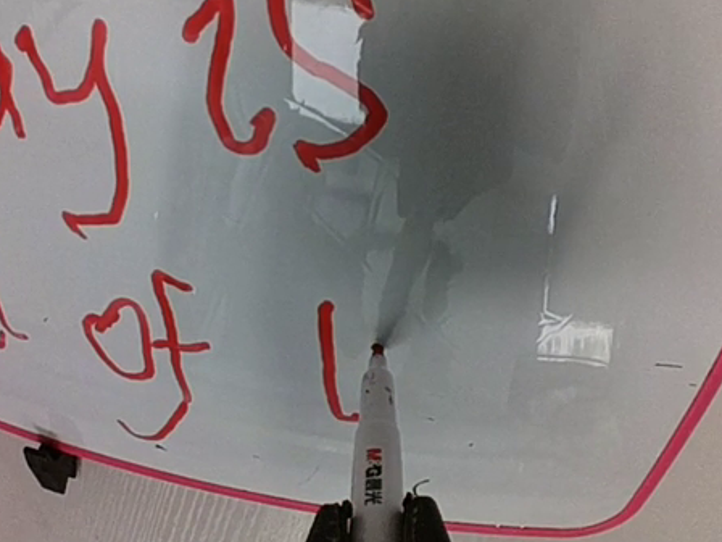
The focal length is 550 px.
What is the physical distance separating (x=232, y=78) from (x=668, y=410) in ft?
0.515

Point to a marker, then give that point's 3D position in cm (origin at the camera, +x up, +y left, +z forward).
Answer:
(374,441), at (-3.8, -0.3, 12.1)

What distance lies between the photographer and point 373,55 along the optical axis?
10.8 cm

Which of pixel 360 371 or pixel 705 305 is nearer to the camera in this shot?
pixel 705 305

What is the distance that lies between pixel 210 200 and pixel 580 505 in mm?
170

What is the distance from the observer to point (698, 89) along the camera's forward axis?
0.098 metres

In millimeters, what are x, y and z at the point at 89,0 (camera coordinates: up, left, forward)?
(62, 64, 108)

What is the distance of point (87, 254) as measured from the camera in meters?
0.154

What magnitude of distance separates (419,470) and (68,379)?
0.454 ft

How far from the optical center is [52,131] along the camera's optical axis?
0.131 meters

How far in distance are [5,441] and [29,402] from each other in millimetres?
73

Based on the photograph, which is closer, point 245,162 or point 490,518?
point 245,162

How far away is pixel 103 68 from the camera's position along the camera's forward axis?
0.118 metres

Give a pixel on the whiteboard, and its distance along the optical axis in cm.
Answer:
(629, 99), 10.3 cm

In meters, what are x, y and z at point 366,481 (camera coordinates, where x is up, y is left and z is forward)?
(-0.043, -0.001, 0.109)

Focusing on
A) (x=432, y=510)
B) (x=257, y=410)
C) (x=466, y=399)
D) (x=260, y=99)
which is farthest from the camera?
(x=257, y=410)

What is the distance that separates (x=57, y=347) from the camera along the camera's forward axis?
185 millimetres

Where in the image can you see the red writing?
(113, 115)

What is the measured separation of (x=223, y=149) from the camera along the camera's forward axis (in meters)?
0.126

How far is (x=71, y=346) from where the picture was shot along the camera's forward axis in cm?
18.2
